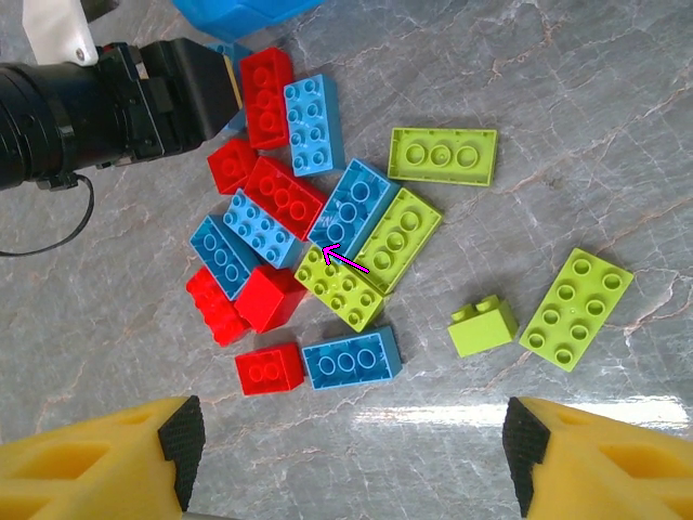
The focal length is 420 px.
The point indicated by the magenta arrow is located 196 mm from the end effector's fingertips.
